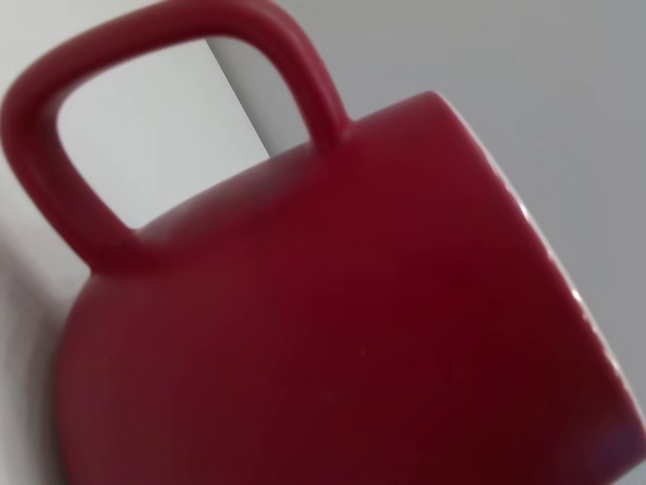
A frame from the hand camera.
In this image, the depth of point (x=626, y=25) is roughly 376 mm.
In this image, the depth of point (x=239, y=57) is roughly 444 mm.
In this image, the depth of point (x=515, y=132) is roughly 406 mm.
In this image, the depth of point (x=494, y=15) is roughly 404 mm.
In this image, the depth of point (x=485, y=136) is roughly 413 mm.
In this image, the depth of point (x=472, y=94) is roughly 412 mm.
